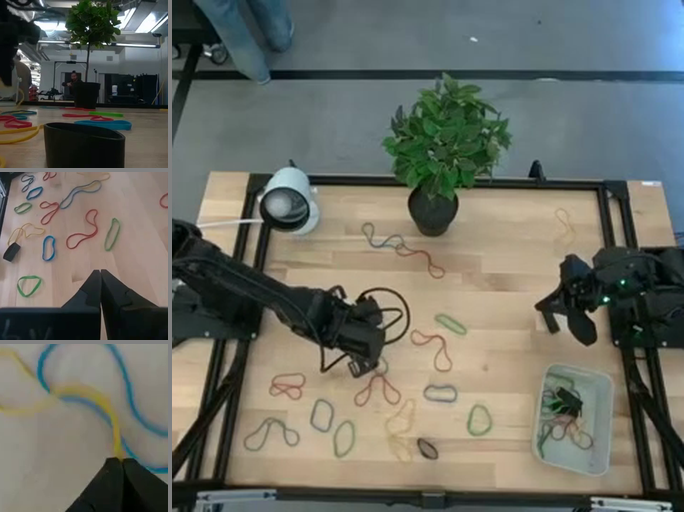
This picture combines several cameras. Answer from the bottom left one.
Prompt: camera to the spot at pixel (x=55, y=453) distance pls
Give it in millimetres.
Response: Close to 169 mm.

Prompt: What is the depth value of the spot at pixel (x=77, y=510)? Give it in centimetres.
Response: Roughly 6.9 cm from the viewpoint.

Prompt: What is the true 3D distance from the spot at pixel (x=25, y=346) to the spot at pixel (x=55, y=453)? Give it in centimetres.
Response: Around 6.0 cm, point to point.

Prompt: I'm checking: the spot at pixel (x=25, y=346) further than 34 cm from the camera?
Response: no

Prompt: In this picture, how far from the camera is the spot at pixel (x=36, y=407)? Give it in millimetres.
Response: Close to 168 mm.

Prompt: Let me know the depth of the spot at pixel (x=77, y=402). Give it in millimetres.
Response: The camera is 165 mm from the spot at pixel (x=77, y=402).

